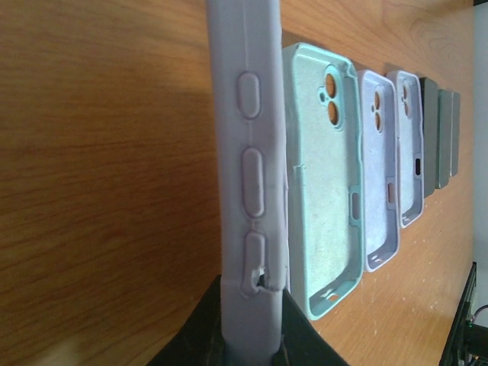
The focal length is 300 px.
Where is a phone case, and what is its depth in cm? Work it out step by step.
Position in the image: (324, 165)
Endpoints: (320, 49), (329, 310)
Size in the image = sqrt((329 - 320)^2 + (310 - 49)^2) = 261 px
True size ≈ 15.1 cm
Distance from the camera = focal length * true size / size in the image = 300 * 15.1 / 261 = 17.4 cm
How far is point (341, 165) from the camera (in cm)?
20.3
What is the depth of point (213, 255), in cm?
12.4
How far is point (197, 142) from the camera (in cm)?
11.7
